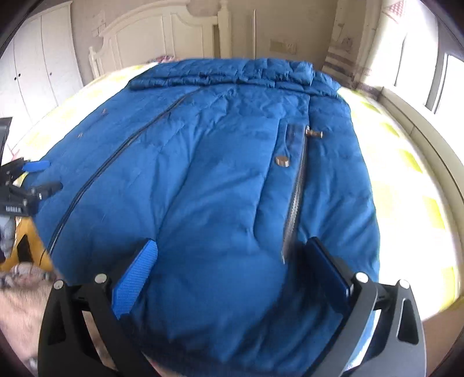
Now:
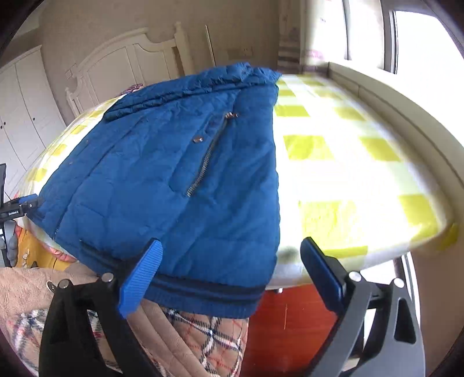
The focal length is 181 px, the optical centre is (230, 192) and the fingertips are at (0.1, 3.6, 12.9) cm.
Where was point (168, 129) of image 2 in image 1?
[231, 127]
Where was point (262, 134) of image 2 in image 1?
[364, 183]
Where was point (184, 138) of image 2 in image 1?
[260, 151]
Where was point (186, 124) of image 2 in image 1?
[256, 128]
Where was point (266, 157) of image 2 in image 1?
[372, 223]
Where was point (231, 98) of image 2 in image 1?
[304, 105]
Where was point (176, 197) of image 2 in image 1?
[269, 264]
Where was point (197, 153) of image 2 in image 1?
[286, 187]
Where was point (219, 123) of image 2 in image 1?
[301, 140]
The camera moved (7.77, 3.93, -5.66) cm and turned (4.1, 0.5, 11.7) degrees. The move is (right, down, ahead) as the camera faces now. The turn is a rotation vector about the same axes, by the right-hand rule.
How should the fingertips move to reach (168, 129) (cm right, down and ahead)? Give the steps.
Match in image 1: (231, 127)
Lens distortion: too large to triangulate
Depth by eye ≈ 24.2 cm
Right of the camera ≈ -9.1 cm
Down from the camera ≈ -9.2 cm
Offset = (right, down, depth) − fingertips = (-9.1, -9.2, 24.2) − (0.1, 3.6, 12.9) = (-9.2, -12.8, 11.3) cm
Between the fingers? no
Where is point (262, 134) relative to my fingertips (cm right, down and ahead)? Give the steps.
Match in image 1: (364, 183)
Lens distortion: too large to triangulate
Depth by eye ≈ 19.2 cm
Right of the camera ≈ 3.5 cm
Down from the camera ≈ -6.5 cm
Offset = (right, down, depth) − fingertips = (3.5, -6.5, 19.2) − (0.1, 3.6, 12.9) = (3.4, -10.1, 6.3) cm
Between the fingers? no
